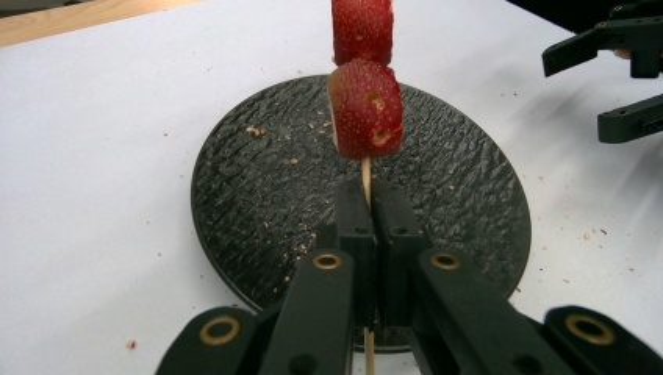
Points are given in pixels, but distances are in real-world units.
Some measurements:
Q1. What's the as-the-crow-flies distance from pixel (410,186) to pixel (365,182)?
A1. approximately 0.135m

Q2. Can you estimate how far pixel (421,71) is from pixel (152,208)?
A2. approximately 0.270m

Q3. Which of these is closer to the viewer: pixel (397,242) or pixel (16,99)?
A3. pixel (397,242)

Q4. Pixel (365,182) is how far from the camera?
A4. approximately 0.103m

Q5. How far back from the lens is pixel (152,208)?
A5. approximately 0.209m

